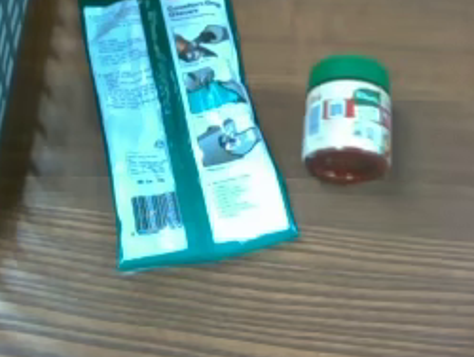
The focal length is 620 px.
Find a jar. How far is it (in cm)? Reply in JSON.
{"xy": [347, 103], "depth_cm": 45.9}
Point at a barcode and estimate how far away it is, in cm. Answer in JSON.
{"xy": [154, 209], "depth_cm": 47.2}
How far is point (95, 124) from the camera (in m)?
0.52
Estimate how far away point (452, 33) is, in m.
0.57
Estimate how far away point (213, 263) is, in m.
0.47
